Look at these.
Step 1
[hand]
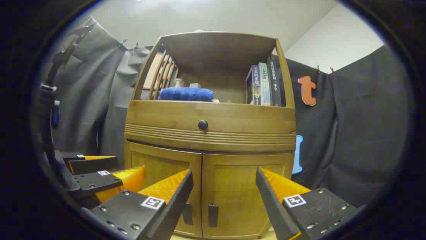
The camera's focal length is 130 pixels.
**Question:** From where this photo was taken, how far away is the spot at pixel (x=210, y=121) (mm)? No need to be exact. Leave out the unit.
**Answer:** 307

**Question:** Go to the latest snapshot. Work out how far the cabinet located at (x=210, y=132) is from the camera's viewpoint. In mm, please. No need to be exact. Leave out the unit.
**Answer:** 301

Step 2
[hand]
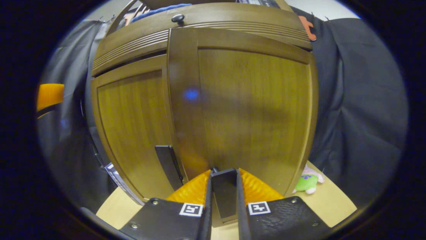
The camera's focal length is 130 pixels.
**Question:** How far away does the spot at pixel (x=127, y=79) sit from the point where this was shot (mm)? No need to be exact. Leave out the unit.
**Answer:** 192

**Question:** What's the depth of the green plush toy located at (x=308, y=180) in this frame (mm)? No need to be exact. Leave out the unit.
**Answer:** 354

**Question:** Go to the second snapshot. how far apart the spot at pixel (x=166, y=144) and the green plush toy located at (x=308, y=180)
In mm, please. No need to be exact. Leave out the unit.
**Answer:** 564

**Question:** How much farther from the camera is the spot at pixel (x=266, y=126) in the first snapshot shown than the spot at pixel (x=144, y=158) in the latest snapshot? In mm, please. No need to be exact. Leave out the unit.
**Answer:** 45

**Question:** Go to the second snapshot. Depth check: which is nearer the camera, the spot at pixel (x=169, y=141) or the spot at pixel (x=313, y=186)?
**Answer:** spot at pixel (x=169, y=141)

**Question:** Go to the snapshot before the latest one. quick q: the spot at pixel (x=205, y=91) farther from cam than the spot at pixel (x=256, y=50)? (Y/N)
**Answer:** N.

